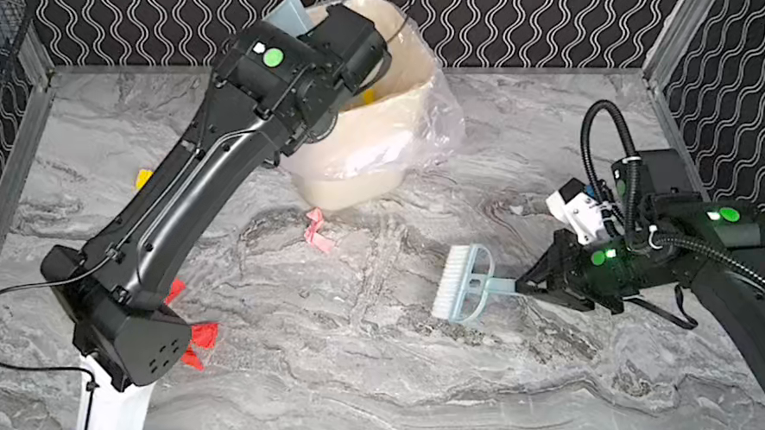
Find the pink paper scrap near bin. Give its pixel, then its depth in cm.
(320, 242), 98.5 cm
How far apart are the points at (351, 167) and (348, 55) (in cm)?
33.1
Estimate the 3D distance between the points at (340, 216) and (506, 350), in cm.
31.0
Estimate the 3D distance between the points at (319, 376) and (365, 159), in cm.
30.0
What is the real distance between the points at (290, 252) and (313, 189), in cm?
10.3
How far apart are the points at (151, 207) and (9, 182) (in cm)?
76.9
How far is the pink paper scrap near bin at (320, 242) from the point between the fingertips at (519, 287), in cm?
31.9
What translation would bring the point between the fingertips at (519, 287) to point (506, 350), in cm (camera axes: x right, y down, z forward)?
2.2, 11.8, 12.5
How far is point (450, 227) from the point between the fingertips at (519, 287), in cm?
25.3
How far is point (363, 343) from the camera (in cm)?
90.2
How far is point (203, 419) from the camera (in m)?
0.843
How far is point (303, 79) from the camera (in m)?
0.490
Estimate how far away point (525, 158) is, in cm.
110.6
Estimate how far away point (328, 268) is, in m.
0.976
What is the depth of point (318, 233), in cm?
99.3
